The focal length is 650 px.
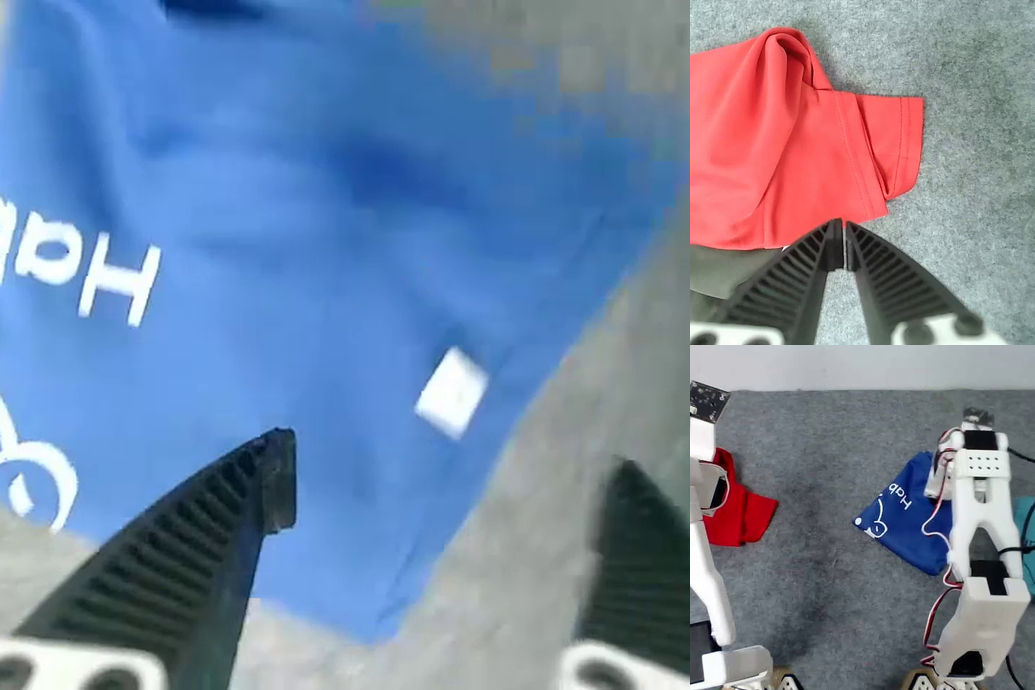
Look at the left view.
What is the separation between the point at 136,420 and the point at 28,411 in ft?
0.107

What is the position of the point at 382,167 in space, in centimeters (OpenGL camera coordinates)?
(1.0, 4.6, -17.0)

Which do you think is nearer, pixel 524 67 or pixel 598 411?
pixel 524 67

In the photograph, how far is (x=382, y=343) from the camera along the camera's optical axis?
18.7 cm

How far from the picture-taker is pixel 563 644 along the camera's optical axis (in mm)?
222

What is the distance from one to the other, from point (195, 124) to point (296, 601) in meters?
0.154

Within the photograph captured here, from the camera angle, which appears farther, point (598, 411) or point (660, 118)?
point (598, 411)

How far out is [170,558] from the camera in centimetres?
9.4

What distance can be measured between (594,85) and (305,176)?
76 mm

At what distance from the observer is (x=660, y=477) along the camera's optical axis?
19.9cm

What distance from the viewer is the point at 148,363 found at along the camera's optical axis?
0.625ft

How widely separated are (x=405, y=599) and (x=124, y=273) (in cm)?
13.8

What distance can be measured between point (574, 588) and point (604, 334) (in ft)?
0.289

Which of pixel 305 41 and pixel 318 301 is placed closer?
pixel 305 41

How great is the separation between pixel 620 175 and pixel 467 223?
0.040m

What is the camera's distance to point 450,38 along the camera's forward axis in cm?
16.0

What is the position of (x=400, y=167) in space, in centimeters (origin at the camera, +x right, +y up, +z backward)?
(1.4, 4.6, -17.0)

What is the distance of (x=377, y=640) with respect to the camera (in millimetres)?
224

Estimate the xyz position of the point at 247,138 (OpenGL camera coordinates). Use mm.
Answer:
(-25, 53, -168)

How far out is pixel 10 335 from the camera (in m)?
0.189

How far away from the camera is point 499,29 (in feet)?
0.522
